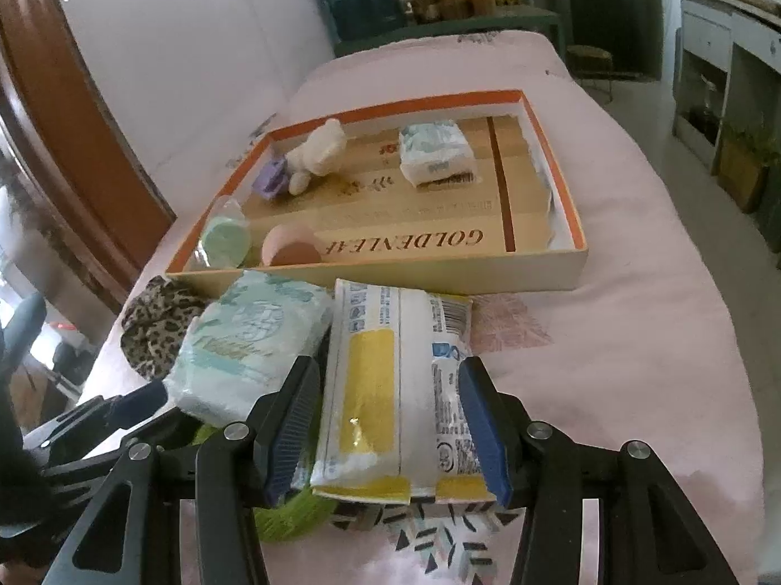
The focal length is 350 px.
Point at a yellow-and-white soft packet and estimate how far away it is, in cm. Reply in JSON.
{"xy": [398, 395], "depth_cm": 13.3}
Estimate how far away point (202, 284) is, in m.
0.230
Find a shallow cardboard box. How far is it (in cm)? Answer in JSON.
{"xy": [576, 250], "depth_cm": 15.6}
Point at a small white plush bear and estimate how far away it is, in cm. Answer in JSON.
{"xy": [320, 153], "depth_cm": 27.4}
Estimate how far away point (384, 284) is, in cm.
19.7
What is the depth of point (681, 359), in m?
0.130
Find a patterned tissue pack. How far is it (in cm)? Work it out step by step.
Pixel: (435, 154)
Edges: (399, 156), (472, 149)
Size in pixels = sqrt((472 - 399)^2 + (156 - 149)^2) = 73 px
Actual size ≈ 5.6 cm
Distance from the camera = focal length * actual size / size in pixels = 350 * 5.6 / 73 = 26.8 cm
